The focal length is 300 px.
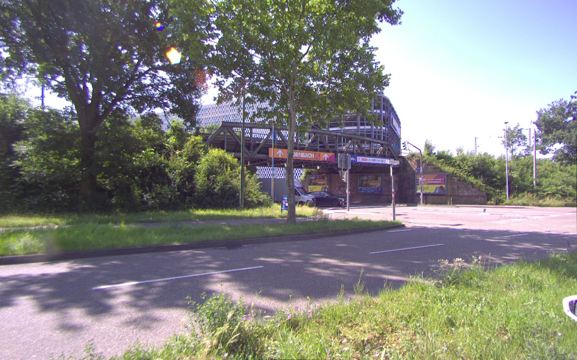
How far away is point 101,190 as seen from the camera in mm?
18654

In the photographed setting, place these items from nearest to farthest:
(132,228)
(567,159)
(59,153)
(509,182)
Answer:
(132,228), (59,153), (509,182), (567,159)

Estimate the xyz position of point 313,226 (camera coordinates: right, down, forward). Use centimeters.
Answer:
(85, 162, 1122)

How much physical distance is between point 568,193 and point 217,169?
43743mm

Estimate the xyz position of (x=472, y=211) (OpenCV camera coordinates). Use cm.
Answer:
(1389, 219, 2260)

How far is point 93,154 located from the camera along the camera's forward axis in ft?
49.9

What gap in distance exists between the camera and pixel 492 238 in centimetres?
974

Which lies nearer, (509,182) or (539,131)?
(509,182)

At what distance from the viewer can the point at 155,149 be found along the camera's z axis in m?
22.9

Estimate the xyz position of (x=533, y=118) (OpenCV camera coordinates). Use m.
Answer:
(45.90, -11.54, 55.95)

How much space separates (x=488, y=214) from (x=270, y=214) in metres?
14.8

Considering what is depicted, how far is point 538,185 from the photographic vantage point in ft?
133

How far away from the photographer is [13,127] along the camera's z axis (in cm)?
1887

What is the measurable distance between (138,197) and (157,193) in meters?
1.07

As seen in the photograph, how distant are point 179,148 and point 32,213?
9.65m

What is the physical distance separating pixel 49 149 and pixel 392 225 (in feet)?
59.5

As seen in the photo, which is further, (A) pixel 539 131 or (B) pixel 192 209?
(A) pixel 539 131

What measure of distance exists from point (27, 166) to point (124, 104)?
20.9 ft

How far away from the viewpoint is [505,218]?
17722 millimetres

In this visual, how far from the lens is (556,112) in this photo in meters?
53.8

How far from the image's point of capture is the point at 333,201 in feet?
105

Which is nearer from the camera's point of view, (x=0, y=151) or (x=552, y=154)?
(x=0, y=151)

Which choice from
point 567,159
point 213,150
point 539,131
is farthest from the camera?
point 539,131
